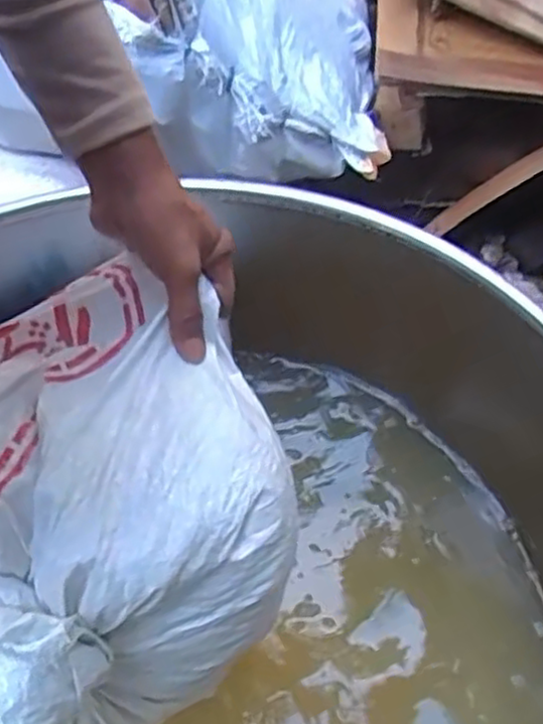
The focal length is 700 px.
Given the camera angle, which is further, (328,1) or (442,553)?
(328,1)

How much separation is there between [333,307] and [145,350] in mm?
623

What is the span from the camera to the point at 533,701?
658 millimetres

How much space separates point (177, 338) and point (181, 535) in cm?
14.6

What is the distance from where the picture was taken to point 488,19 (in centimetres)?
130.4

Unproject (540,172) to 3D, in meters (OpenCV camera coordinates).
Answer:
(0.544, -0.374, 1.464)

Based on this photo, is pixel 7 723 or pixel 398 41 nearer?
pixel 7 723

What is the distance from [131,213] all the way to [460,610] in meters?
0.525

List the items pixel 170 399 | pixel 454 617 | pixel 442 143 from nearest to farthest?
pixel 170 399, pixel 454 617, pixel 442 143

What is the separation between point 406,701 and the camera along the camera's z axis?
66.5 cm

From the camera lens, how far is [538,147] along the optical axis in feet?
4.789

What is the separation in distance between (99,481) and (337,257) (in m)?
0.710

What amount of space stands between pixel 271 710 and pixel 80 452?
0.370 meters

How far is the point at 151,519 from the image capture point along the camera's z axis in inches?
15.93

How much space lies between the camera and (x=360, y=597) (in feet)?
2.415

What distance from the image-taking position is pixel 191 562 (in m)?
0.402

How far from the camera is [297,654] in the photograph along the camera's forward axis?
27.27 inches

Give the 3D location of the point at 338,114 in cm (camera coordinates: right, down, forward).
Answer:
(12.1, -43.1, 130.6)

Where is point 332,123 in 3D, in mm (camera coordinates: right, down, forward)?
(110, -414, 1300)

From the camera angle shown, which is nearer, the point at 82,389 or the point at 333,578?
the point at 82,389

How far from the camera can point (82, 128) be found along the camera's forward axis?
46.4 cm

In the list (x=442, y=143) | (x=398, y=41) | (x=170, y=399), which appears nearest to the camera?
(x=170, y=399)

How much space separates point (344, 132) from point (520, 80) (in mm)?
323
